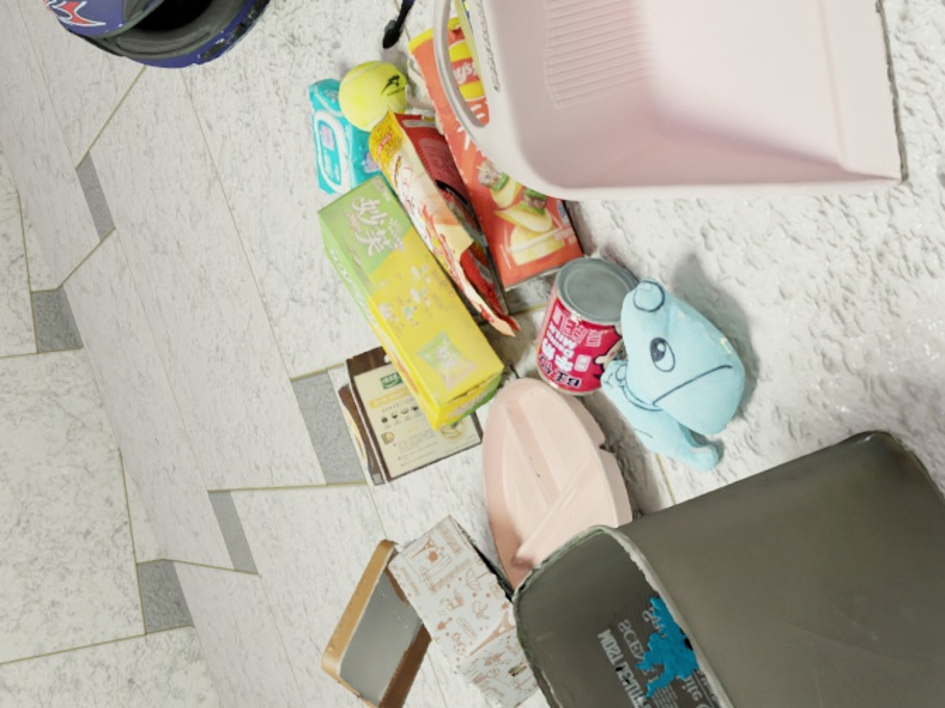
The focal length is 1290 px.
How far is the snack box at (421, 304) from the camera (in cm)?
117.7
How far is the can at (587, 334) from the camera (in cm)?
99.0
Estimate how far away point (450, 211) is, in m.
1.042
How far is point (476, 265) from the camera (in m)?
1.147
